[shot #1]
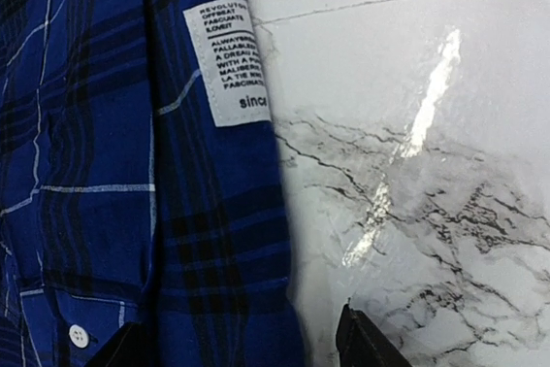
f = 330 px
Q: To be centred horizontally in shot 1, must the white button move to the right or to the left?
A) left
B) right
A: B) right
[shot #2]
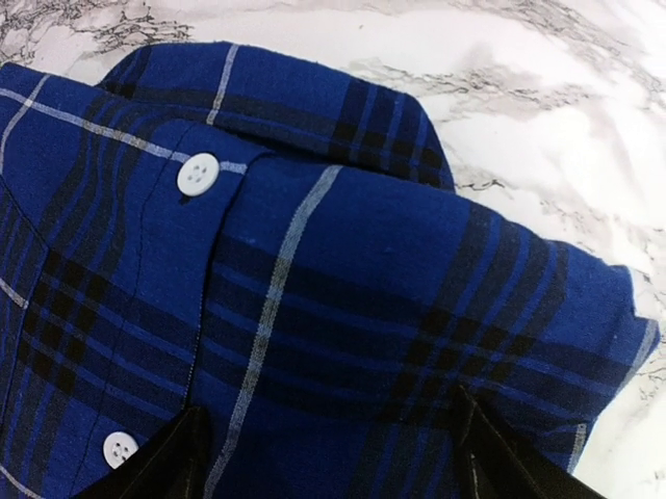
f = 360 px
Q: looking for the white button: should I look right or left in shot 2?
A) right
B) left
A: B) left
